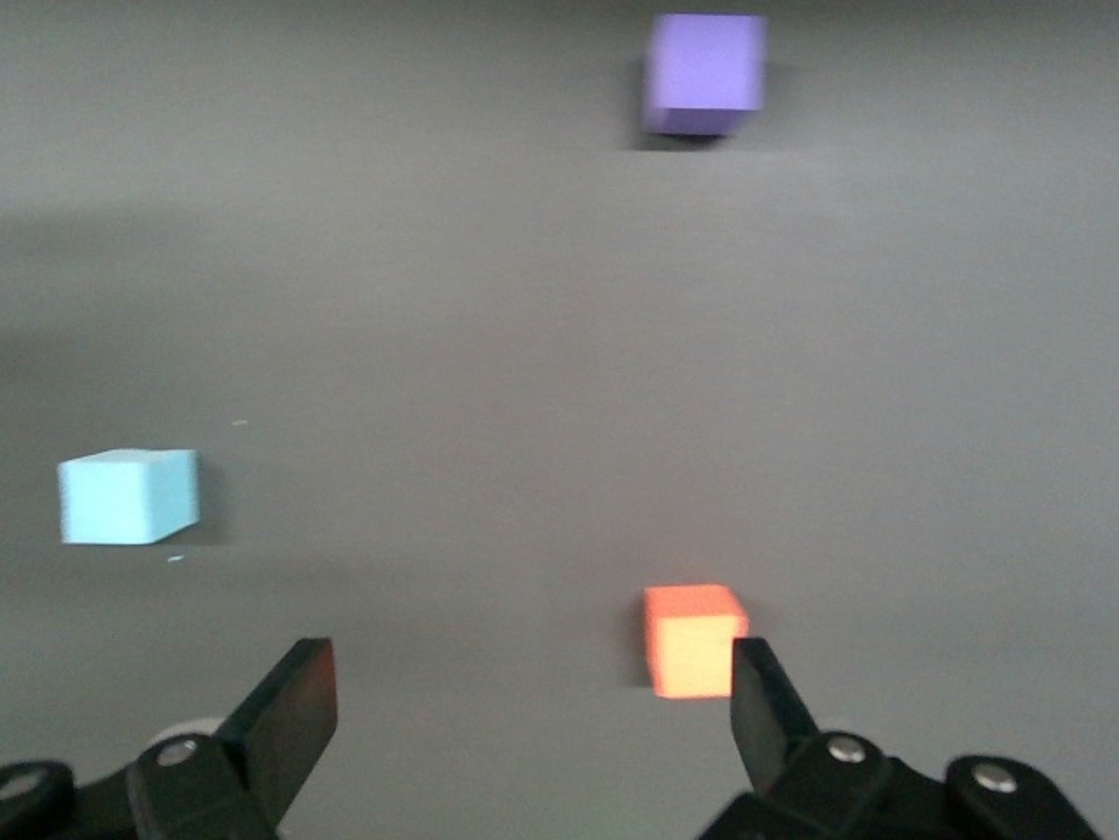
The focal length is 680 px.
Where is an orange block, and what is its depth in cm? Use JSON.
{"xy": [693, 622], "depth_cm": 50.1}
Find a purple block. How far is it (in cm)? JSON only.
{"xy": [705, 62], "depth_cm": 44.8}
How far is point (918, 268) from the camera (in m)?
0.522
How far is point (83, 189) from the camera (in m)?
0.512
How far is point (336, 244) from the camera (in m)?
0.518
